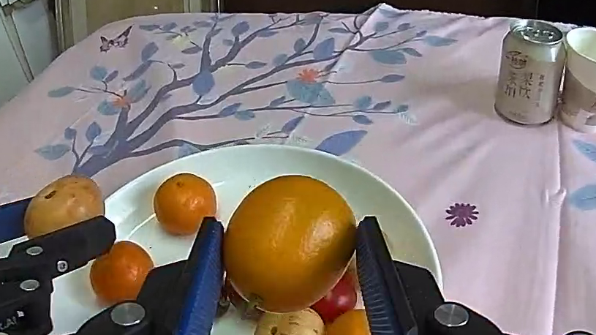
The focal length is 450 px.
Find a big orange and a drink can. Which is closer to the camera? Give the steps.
Big orange: at (290, 232), depth ~ 11.6 cm
Drink can: at (534, 44), depth ~ 36.1 cm
Compare the depths: 11.6 < 36.1
Closer: big orange
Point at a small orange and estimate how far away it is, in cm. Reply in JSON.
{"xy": [185, 200], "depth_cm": 31.3}
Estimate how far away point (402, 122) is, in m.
0.429
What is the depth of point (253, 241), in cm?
11.7
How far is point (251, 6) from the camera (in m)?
1.278
